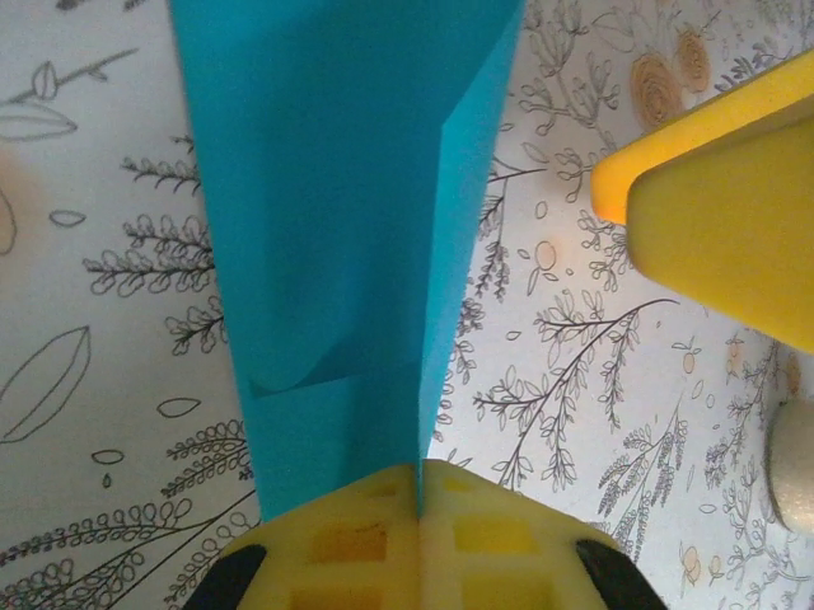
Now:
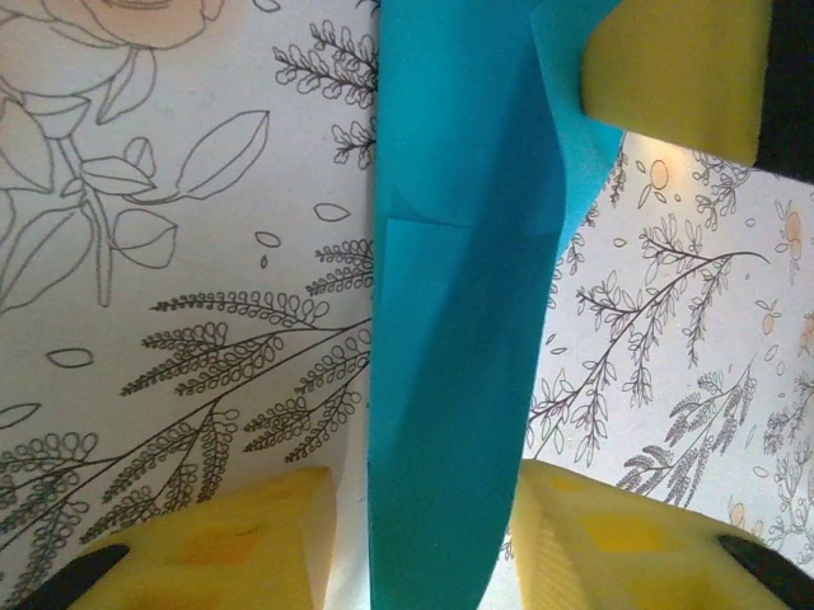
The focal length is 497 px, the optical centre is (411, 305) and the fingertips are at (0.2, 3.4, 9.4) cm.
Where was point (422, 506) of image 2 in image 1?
out of view
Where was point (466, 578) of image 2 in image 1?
out of view
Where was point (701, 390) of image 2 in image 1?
[629, 450]
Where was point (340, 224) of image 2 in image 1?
[190, 415]
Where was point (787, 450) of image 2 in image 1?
[732, 477]
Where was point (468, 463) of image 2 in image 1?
out of view
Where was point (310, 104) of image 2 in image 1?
[136, 305]
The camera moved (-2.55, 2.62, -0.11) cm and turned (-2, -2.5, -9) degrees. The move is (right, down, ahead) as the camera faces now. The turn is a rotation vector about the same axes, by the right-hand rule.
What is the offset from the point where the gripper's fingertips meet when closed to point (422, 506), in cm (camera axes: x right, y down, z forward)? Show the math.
In image 1: out of view, so can't triangulate
Estimated depth ≈ 9.8 cm
Right of the camera = (x − centre x) × depth ÷ focal length = (422 − 411) × 9.8 ÷ 497 = 0.2 cm
Down from the camera = (y − centre y) × depth ÷ focal length = (506 − 305) × 9.8 ÷ 497 = 4.0 cm
From the fingertips = (right, down, depth) − fingertips = (0.2, 4.0, 9.8) − (0.2, 3.4, 9.4) = (0.0, 0.6, 0.4) cm
Would the fingertips close on that exact spot? yes
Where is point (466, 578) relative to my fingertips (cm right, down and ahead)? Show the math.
In image 1: out of view, so can't triangulate
Estimated depth ≈ 9.6 cm
Right of the camera = (x − centre x) × depth ÷ focal length = (466 − 411) × 9.6 ÷ 497 = 1.1 cm
Down from the camera = (y − centre y) × depth ÷ focal length = (578 − 305) × 9.6 ÷ 497 = 5.3 cm
From the fingertips = (right, down, depth) − fingertips = (1.1, 5.3, 9.6) − (0.2, 3.4, 9.4) = (0.9, 1.9, 0.2) cm
Would the fingertips close on that exact spot? no
